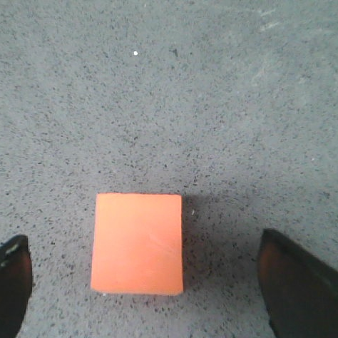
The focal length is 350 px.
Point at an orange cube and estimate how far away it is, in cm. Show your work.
Pixel: (137, 242)
Opposite edges: (136, 293), (139, 193)
Apparent size = √((139 − 136)² + (293 − 193)²) = 100 px
Actual size ≈ 6.5 cm
Distance from the camera = focal length × actual size / apparent size = 350 × 6.5 / 100 = 22.8 cm
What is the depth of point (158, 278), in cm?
22.3
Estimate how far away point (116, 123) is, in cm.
33.9
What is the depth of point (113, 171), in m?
0.32
